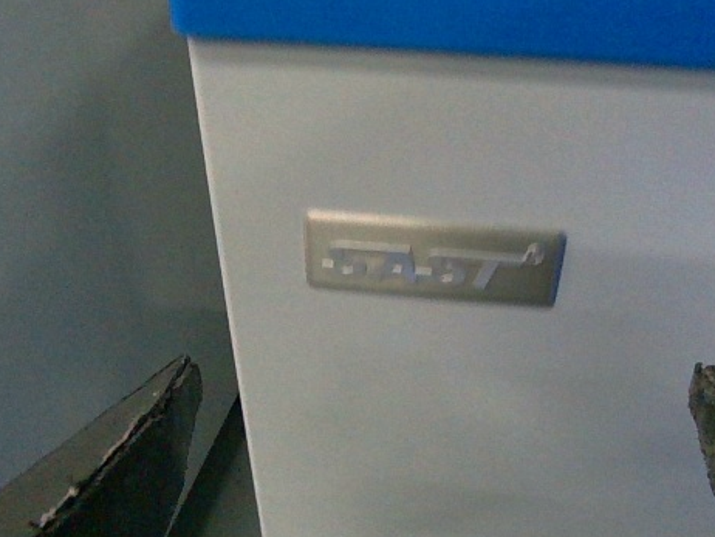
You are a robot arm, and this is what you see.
- The point at 328,41 — depth?
- 0.159 m
- How far is the point at 330,260 from where the picture was taken?
- 0.193 m
- What's the camera's distance to the point at 383,30?
- 0.154 m
- The point at 245,200: less than 0.1 m from camera? Answer yes or no.
- no
- Camera-to-point at 338,347 range?
- 0.206 m
